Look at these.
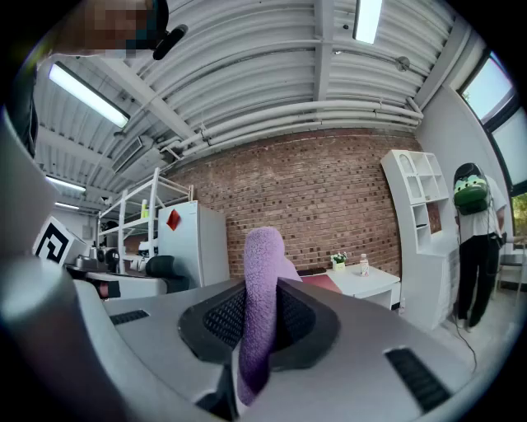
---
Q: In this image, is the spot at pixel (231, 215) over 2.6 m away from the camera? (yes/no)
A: No
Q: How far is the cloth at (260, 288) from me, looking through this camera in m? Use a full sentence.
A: Looking through the camera, the cloth at (260, 288) is about 0.08 m away.
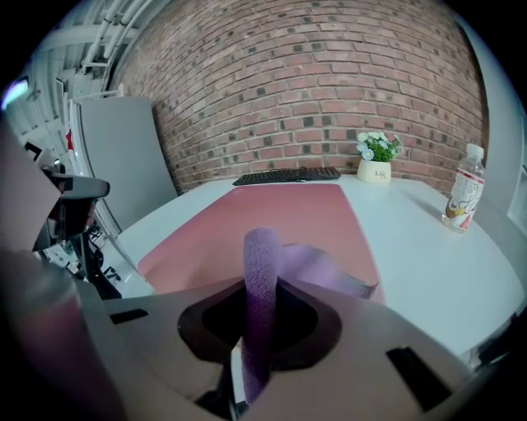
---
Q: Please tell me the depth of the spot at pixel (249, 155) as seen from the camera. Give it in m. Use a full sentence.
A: Along the camera's viewing axis, the spot at pixel (249, 155) is 0.61 m out.
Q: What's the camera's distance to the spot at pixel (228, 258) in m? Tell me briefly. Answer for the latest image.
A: The spot at pixel (228, 258) sits 0.18 m from the camera.
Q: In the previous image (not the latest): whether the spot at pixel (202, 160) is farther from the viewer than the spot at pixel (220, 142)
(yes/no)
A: Yes
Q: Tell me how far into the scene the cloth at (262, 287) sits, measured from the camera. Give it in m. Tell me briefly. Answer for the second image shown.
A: The depth of the cloth at (262, 287) is 0.08 m.
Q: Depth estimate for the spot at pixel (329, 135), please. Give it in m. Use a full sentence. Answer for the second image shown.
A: Seen from the camera, the spot at pixel (329, 135) lies at a depth of 0.44 m.
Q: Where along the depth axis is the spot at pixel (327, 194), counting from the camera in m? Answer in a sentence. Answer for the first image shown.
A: The distance from the camera to the spot at pixel (327, 194) comes out to 1.35 m.
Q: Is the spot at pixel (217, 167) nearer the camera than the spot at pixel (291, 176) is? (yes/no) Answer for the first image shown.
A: No
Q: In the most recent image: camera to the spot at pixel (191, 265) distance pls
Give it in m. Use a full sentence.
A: From the lens, the spot at pixel (191, 265) is about 0.18 m away.
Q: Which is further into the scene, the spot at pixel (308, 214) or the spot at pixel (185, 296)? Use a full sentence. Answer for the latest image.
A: Between the spot at pixel (308, 214) and the spot at pixel (185, 296), the greater distance from the camera belongs to the spot at pixel (308, 214).
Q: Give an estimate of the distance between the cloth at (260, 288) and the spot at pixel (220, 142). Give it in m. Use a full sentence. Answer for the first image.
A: A straight line from the cloth at (260, 288) to the spot at pixel (220, 142) would be 1.88 m long.
